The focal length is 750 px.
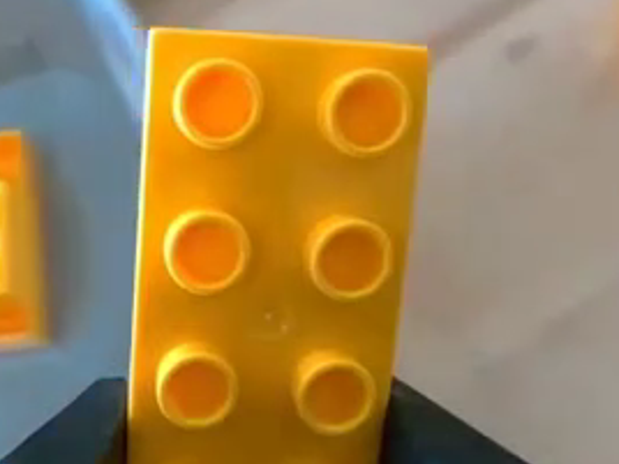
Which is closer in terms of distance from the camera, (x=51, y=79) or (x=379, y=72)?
(x=379, y=72)

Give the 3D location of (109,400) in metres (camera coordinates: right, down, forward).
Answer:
(-0.025, 0.021, 0.091)

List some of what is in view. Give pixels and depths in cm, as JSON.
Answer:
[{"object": "yellow-orange brick", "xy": [273, 292], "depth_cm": 8.7}]

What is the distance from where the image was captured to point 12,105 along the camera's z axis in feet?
0.81

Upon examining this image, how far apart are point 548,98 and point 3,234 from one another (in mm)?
180

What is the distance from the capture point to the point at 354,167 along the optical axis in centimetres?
8.8

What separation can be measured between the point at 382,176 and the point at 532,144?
18.4cm

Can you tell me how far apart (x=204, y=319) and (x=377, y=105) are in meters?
0.03

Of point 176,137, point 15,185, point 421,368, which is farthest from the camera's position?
point 421,368

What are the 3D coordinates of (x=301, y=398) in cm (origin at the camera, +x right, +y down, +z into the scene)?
(-0.1, 1.9, 8.6)

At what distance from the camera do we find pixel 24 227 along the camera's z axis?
213 millimetres

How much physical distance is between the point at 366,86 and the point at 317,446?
0.138 feet

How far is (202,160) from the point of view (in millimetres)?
85

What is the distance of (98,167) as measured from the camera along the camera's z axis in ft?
0.80

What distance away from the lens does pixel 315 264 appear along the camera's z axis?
86mm

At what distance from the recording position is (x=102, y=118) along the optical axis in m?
0.25

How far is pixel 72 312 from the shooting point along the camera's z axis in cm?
22.9

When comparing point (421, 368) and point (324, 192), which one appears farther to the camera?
point (421, 368)
